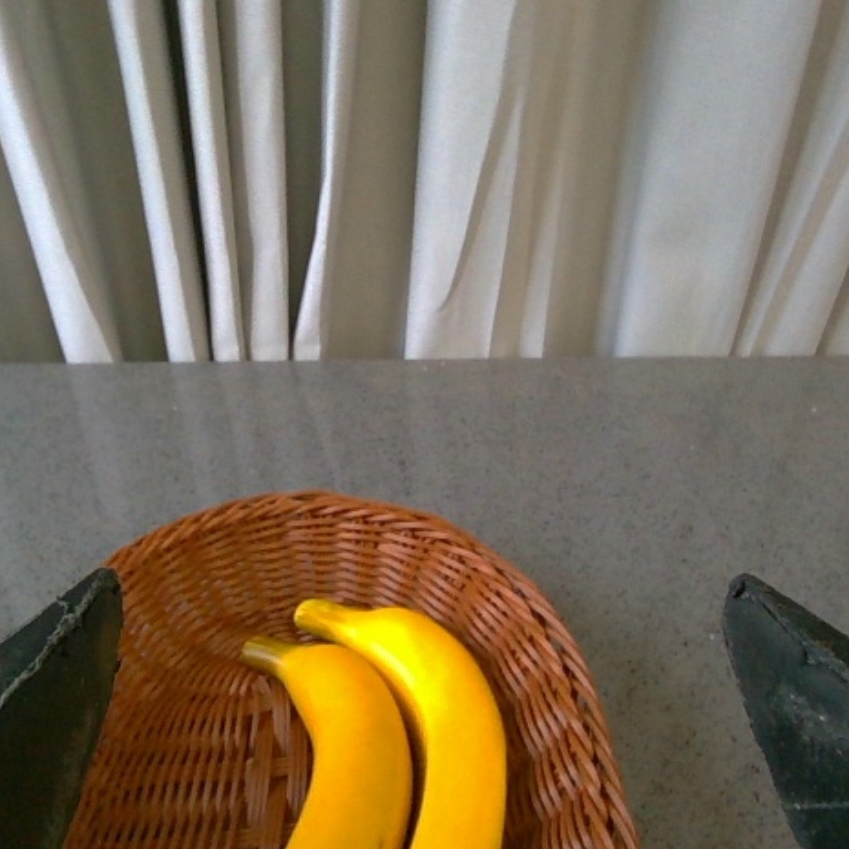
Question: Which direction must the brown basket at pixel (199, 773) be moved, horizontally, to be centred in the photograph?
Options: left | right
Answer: right

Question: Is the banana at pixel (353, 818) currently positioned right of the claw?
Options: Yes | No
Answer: No

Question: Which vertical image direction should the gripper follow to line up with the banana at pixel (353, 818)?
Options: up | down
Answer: down

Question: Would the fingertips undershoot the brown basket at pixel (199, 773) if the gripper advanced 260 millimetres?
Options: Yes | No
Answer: No

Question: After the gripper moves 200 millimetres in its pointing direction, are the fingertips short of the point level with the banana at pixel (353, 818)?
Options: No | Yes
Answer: No

